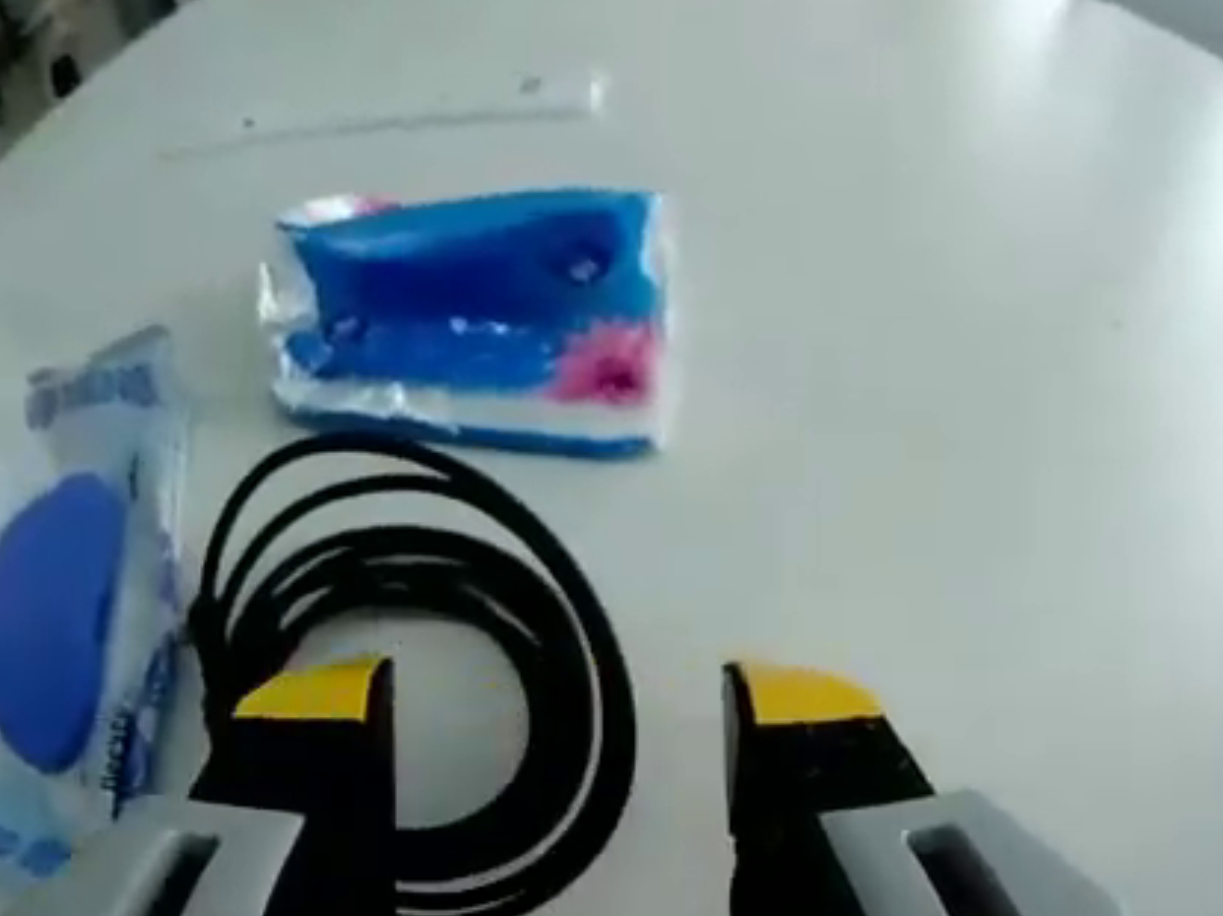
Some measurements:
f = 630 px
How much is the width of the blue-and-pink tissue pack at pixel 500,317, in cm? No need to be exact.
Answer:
Just about 7 cm.
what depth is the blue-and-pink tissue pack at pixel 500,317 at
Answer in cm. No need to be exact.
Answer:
The camera is 20 cm from the blue-and-pink tissue pack at pixel 500,317.
